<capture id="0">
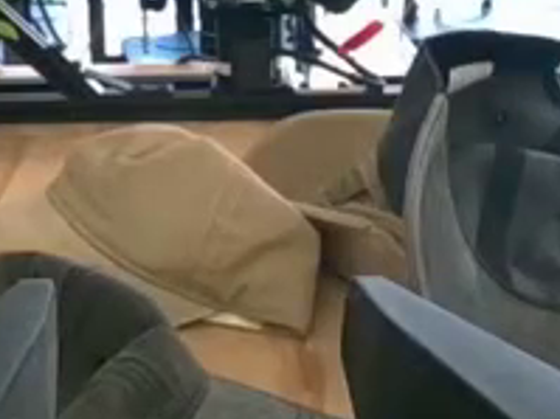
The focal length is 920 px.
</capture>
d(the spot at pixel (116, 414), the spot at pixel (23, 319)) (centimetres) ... 22.9
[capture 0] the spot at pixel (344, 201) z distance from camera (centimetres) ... 59.0
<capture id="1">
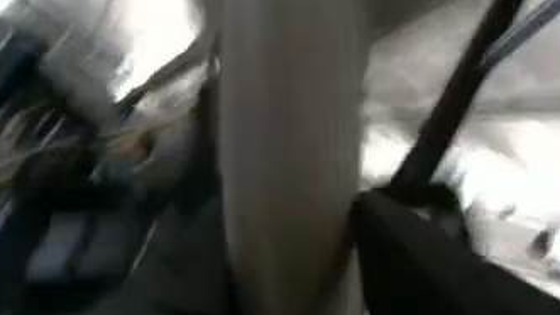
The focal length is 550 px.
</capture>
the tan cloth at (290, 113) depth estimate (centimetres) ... 8.3
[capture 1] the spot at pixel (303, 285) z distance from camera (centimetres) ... 9.3
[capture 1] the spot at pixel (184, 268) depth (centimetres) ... 7.2
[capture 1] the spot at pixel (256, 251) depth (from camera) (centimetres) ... 8.6
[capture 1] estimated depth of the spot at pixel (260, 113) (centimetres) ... 8.1
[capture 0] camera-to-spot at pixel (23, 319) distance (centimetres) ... 8.9
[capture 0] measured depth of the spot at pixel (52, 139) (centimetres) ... 71.5
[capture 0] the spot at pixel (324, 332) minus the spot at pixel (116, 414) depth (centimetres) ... 14.6
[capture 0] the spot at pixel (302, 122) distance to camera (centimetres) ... 69.8
